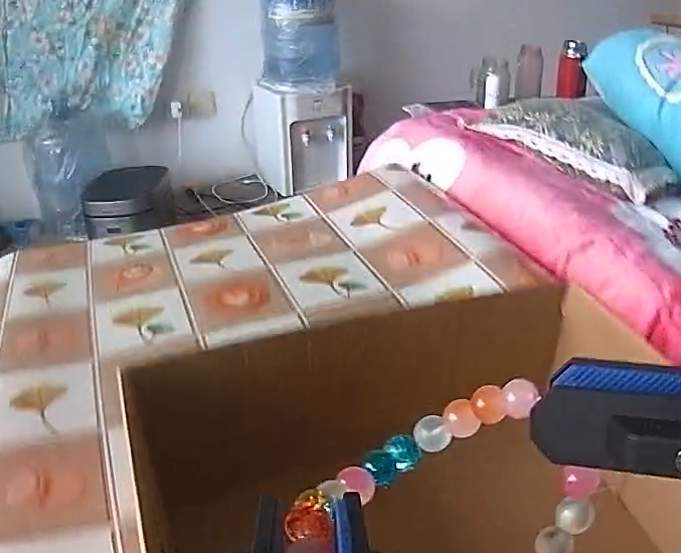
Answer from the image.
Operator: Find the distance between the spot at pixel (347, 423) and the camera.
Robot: Approx. 41 cm
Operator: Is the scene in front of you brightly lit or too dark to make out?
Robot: Brightly lit
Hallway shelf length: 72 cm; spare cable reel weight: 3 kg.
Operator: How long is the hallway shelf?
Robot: 72 cm
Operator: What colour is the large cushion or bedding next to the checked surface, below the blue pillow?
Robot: Pink
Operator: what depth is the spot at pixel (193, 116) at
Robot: Approx. 206 cm
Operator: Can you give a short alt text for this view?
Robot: Two gripper jaws hold a string of colourful beads over an open cardboard box in a room with a water dispenser.
